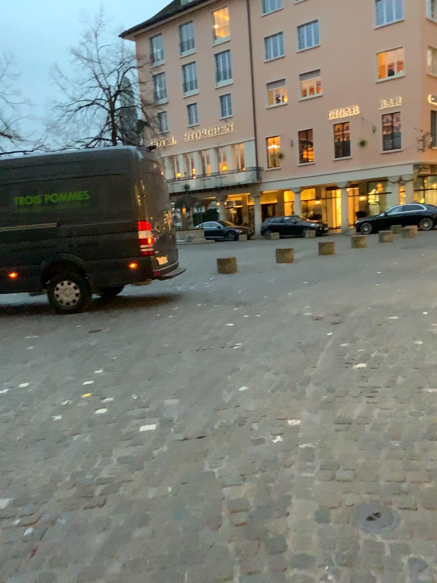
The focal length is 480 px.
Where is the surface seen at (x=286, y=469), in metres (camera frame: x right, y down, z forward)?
(0.37, 0.97, 2.55)

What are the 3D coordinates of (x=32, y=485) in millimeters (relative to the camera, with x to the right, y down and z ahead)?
(-1013, 1090, 2633)

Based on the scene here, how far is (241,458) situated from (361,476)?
26.1 inches

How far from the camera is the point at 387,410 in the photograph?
10.5ft

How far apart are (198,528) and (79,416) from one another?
171 cm

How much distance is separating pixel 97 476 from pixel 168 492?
0.47 metres

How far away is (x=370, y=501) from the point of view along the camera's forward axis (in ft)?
7.23

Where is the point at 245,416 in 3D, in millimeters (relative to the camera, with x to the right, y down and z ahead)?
(193, 896, 3287)

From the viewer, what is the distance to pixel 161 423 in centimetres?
330

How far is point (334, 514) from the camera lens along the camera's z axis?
2.13 m

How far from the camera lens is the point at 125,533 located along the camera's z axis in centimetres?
213

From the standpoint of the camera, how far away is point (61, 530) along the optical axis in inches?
86.3

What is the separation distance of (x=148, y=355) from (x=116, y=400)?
122cm

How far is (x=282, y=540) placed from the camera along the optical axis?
1994 millimetres

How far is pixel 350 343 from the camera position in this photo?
4812 millimetres

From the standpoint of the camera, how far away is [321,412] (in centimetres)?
326

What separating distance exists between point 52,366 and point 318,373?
104 inches
